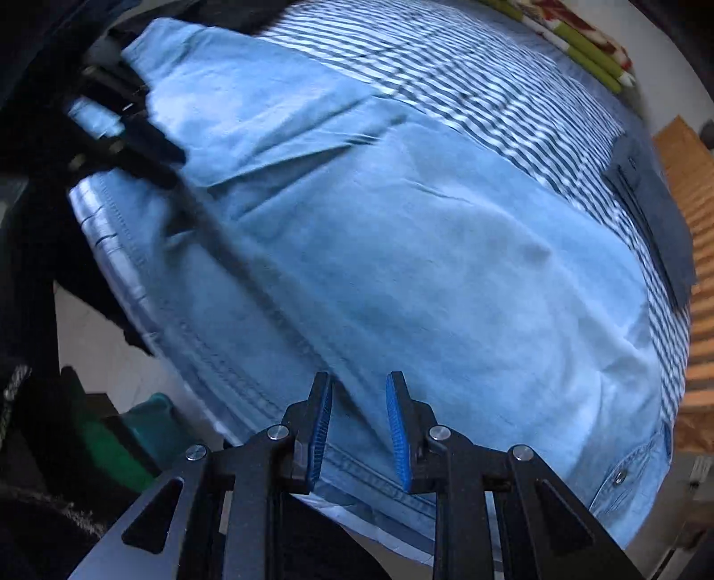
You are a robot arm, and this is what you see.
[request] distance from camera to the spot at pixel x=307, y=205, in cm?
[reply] roughly 15.1cm
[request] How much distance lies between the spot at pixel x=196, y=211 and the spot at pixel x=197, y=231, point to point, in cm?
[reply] roughly 1.2cm
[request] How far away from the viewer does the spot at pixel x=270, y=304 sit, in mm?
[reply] roughly 136mm
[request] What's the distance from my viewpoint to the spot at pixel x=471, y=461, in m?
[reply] roughly 0.062m
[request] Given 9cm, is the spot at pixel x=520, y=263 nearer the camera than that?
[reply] no
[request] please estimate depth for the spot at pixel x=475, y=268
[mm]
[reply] roughly 149mm
